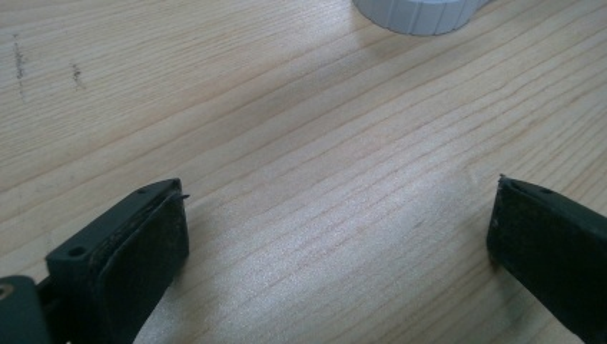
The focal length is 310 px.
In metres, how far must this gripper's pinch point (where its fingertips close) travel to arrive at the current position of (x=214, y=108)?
0.05

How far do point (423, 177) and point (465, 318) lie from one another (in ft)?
0.14

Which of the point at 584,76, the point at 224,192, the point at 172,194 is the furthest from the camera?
the point at 584,76

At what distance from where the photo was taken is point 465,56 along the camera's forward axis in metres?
0.13

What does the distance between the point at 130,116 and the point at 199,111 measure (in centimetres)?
2.6

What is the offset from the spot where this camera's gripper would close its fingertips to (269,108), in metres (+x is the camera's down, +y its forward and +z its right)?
(-0.032, 0.005, -0.022)

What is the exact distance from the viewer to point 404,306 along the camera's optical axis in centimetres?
8.7

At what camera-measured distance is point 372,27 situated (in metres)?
0.14

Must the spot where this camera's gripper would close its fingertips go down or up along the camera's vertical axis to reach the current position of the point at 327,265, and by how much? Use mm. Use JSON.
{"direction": "down", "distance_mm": 20}

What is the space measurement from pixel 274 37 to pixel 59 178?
98 millimetres

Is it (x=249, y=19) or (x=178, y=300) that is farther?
(x=249, y=19)

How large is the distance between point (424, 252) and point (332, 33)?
0.321 ft

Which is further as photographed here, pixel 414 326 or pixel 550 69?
pixel 550 69

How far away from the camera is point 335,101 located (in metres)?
0.12

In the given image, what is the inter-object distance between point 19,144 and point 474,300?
6.32 inches

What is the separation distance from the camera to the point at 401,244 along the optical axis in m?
0.10

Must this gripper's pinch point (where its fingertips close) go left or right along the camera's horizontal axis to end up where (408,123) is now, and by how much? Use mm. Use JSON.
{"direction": "right", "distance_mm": 29}

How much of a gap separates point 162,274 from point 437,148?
9.4cm

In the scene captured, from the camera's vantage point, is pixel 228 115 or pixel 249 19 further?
pixel 249 19

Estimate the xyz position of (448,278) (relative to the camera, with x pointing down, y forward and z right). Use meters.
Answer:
(0.031, 0.090, 0.042)

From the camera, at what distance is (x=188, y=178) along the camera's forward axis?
0.10 metres

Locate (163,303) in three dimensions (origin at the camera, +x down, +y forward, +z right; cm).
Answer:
(3.7, 8.8, -4.0)

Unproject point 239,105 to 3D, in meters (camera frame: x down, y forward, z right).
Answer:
(-0.026, 0.119, -0.024)

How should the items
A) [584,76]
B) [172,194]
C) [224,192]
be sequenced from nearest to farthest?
[172,194]
[224,192]
[584,76]

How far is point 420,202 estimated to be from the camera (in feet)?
0.33

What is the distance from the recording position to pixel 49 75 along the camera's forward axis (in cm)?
12.7

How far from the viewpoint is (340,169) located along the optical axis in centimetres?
10.6
